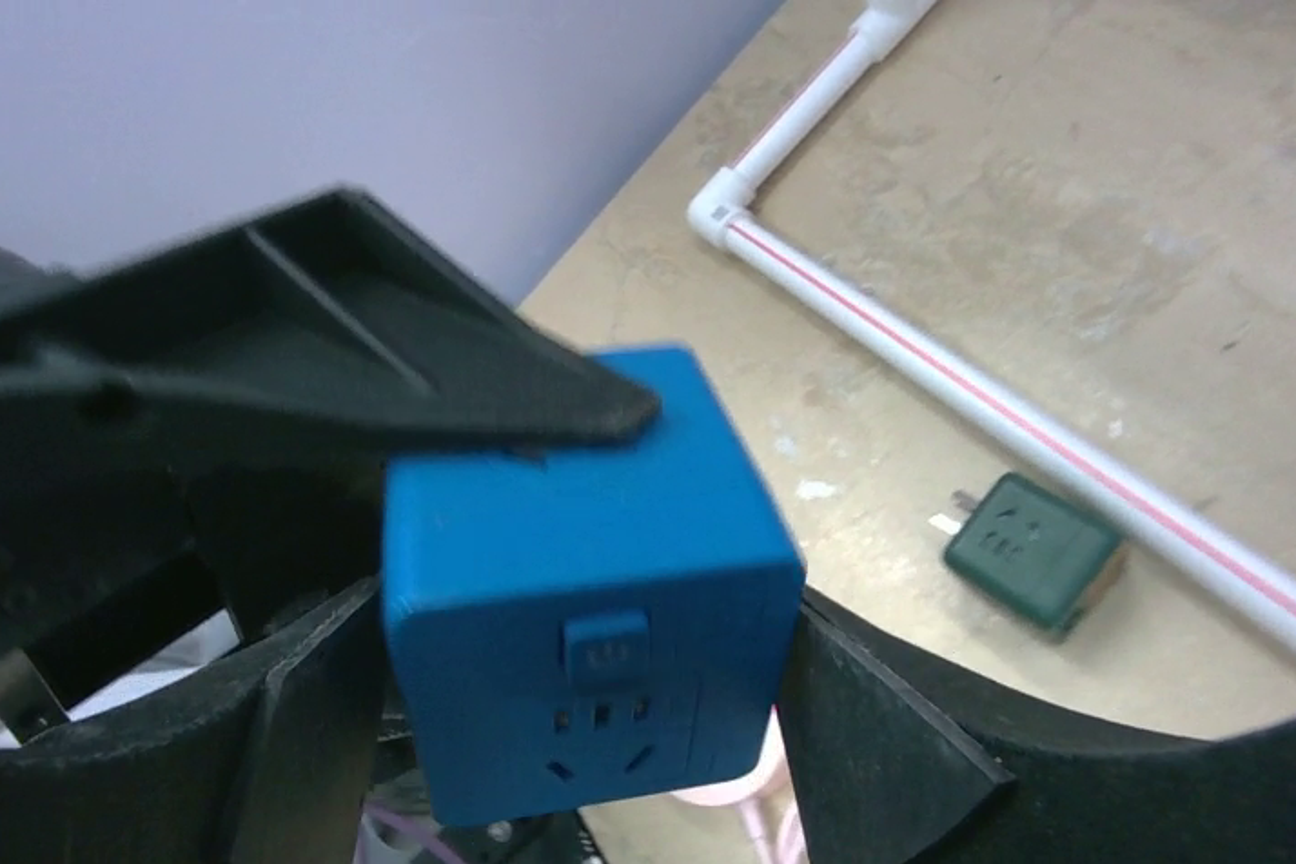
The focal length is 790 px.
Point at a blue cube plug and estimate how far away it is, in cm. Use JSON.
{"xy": [532, 527], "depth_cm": 11.2}
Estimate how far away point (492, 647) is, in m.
0.108
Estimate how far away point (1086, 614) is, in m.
0.382
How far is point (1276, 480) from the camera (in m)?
0.361
